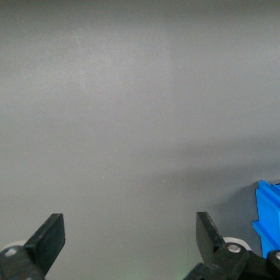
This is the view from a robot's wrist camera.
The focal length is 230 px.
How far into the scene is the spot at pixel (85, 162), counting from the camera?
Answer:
59.3 cm
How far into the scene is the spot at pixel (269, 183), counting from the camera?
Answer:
58.0 cm
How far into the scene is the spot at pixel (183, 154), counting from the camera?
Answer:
57.7 cm
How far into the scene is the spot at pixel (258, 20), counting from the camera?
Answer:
50.4 cm
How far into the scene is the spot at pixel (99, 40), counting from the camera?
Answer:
53.0 cm
